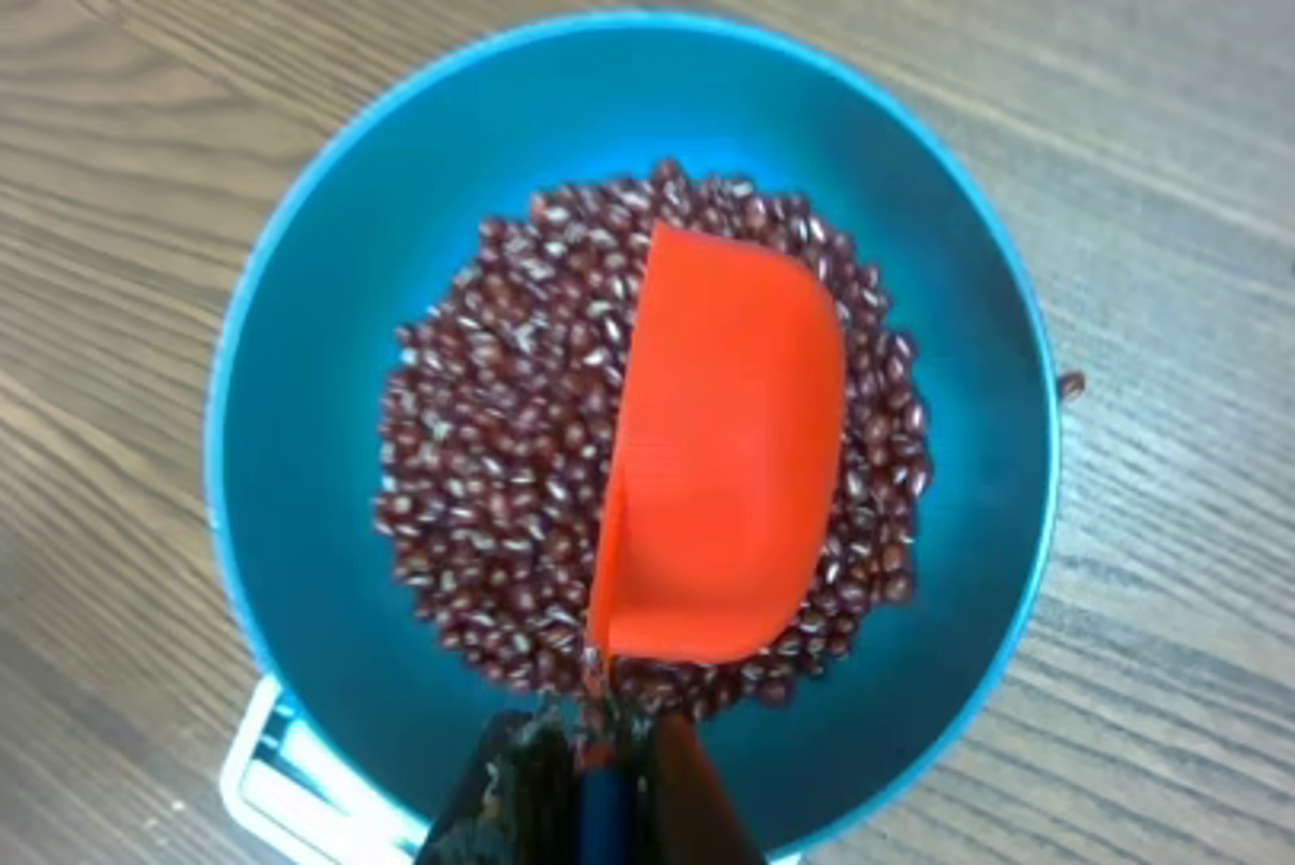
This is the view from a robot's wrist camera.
direction to move the orange scoop located at 719,489 to reach the scale located at 301,799, left or right: left
Vertical direction in the photo, the scale located at 301,799 to the blue bowl located at 572,97: up.
The blue bowl located at 572,97, when compared with the scale located at 301,799 in the photo, sits on the right.
toward the orange scoop located at 719,489, the camera-relative depth direction for the blue bowl located at 572,97: closer
Sliding the orange scoop located at 719,489 over to the blue bowl located at 572,97 would move it in the image in this vertical direction: up.
